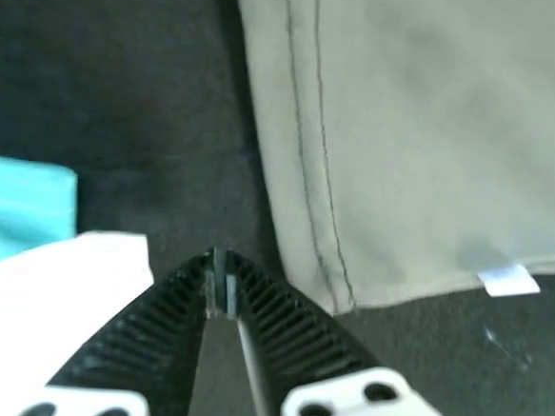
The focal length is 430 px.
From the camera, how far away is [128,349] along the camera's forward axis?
0.090m

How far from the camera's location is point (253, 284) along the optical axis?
12.0 cm

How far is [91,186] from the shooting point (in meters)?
0.178

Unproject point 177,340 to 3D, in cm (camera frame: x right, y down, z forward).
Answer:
(-2.2, 2.9, 9.5)

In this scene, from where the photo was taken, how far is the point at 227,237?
0.190 m

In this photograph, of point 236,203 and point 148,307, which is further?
point 236,203

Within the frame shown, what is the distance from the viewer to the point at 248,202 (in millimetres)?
185

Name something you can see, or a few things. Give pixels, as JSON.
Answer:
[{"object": "small white label", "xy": [506, 281]}]

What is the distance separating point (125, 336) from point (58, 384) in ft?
0.053

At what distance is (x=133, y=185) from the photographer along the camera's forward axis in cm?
17.9

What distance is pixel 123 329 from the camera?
0.095 metres

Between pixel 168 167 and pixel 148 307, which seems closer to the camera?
pixel 148 307

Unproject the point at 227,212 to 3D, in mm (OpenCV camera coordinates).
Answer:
(-21, 2, 186)

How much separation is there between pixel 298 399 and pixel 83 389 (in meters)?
0.038

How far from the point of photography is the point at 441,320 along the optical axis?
0.211 meters

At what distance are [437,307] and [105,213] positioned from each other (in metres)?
0.159

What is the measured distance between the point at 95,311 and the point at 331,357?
0.134m

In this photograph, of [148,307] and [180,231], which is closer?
[148,307]
